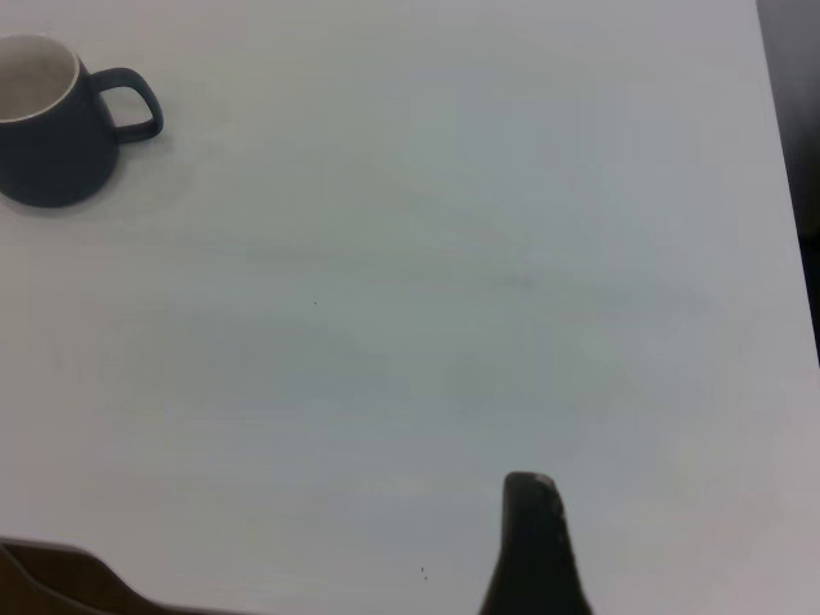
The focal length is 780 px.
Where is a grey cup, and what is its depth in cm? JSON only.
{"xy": [51, 127], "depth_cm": 49.0}
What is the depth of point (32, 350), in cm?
50.2
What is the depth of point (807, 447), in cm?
49.4
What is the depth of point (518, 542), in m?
0.103
